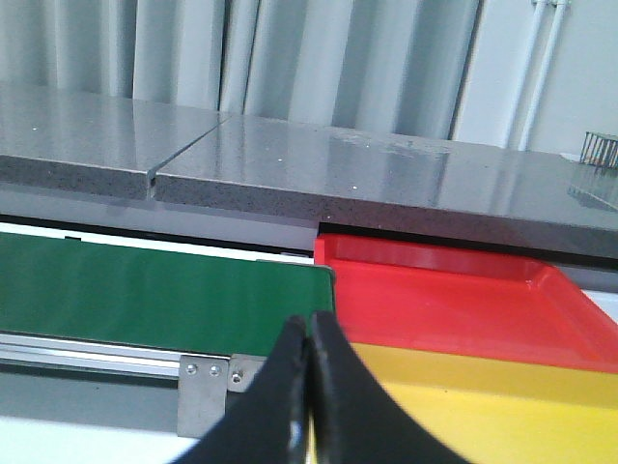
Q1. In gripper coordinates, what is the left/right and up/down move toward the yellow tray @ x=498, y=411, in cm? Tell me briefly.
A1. Move the gripper 15.7 cm right and 22.1 cm down.

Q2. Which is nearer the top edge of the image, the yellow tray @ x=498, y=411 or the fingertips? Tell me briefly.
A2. The fingertips are nearer the top of the image than the yellow tray @ x=498, y=411.

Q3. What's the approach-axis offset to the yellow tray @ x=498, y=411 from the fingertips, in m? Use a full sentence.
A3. Along the tool axis, the yellow tray @ x=498, y=411 sits beyond the tool tip by 0.225 m.

